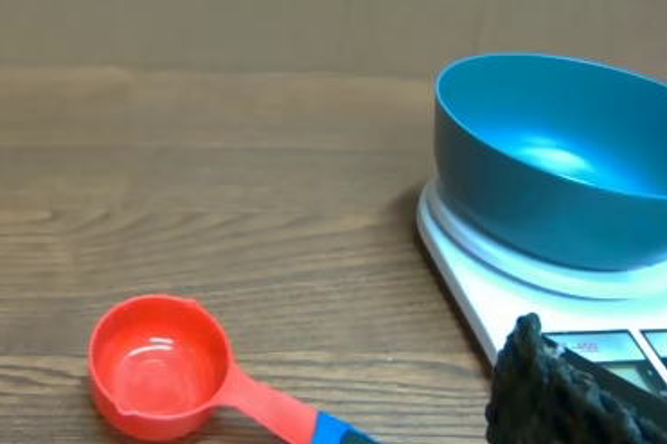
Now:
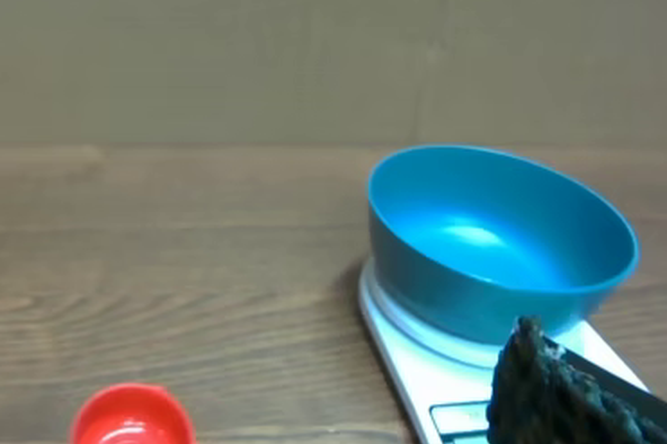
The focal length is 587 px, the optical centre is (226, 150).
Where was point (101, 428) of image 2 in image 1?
[124, 343]
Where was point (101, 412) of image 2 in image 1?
[124, 325]
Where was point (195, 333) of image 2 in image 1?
[231, 252]
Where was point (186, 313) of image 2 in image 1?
[220, 232]
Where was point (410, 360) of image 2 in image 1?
[481, 285]
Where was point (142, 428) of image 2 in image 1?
[172, 345]
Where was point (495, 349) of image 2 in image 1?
[586, 274]
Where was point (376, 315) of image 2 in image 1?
[439, 237]
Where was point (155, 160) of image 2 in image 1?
[187, 83]
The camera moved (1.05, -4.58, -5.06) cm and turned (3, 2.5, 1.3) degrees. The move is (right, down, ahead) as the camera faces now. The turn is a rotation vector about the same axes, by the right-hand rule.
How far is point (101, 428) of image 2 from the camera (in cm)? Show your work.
Same point in image 1: (124, 343)
Lens distortion: small
Without the rotation = (124, 343) rotated by (-3, -2.5, -1.3) degrees = (100, 382)
Shift in y = 382 - 428 = -46 px
Pixels from centre = 382 - 150 = 232 px
Depth = (focal length × move down - pixels from centre × move ahead) / shift = (587 × (-4.58) - 232 × (-5.06)) / (-46) = (-2688.46 - (-1173.92)) / (-46) = -1514.54 / (-46) = 32.9 cm
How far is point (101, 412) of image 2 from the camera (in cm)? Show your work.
Same point in image 1: (124, 325)
Lens distortion: small
Without the rotation = (124, 325) rotated by (-3, -2.5, -1.3) degrees = (100, 363)
Shift in y = 363 - 412 = -49 px
Pixels from centre = 363 - 150 = 213 px
Depth = (focal length × move down - pixels from centre × move ahead) / shift = (587 × (-4.58) - 213 × (-5.06)) / (-49) = (-2688.46 - (-1077.78)) / (-49) = -1610.68 / (-49) = 32.9 cm
